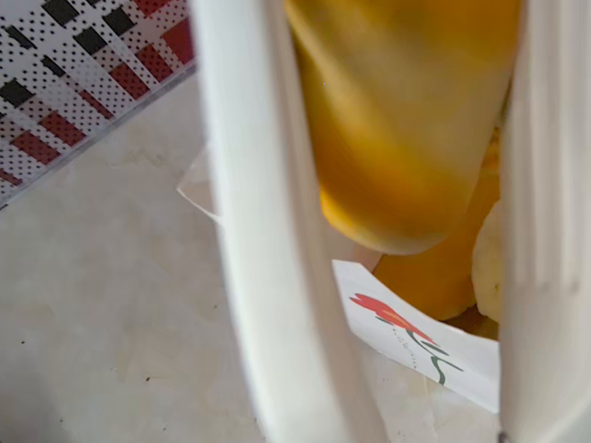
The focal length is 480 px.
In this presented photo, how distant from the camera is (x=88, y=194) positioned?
52.2 cm

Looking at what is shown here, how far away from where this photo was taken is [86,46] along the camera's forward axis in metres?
0.554

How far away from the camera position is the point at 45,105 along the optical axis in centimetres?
57.4

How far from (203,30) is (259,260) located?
23mm

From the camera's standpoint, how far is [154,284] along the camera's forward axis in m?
0.464

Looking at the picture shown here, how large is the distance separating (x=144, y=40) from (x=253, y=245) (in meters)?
0.564

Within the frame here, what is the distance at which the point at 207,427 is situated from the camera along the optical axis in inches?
15.75

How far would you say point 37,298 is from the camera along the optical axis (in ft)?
1.630

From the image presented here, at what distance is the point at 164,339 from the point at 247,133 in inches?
16.24

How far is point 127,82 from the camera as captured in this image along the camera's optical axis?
1.957 ft

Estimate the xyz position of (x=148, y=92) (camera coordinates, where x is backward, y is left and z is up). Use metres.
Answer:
(-0.616, 0.145, 0.126)

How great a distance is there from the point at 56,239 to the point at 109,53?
0.587 feet

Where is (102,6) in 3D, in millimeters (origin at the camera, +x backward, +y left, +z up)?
(-535, 160, 177)

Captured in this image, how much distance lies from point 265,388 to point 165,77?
598mm

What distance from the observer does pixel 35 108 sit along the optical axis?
1.872ft

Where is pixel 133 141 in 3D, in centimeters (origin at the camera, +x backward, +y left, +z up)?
(-53.0, 14.0, 6.6)

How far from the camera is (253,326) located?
0.052 metres
